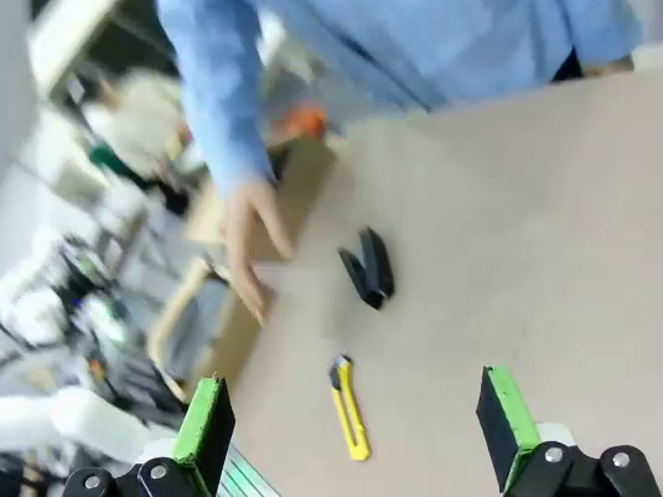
depth to the spot at pixel [513, 441] (mm):
100
the stapler @ [368, 264] → the spot at pixel [626, 402] length (mm):
362
the stapler @ [368, 264] vs the spot at pixel [8, 34] nearer camera:
stapler @ [368, 264]
distance the spot at pixel [368, 456] to the spot at pixel [8, 34] (mm):
4538
Euclidean the spot at pixel [449, 60]–the spot at pixel [27, 124] (mm):
6601
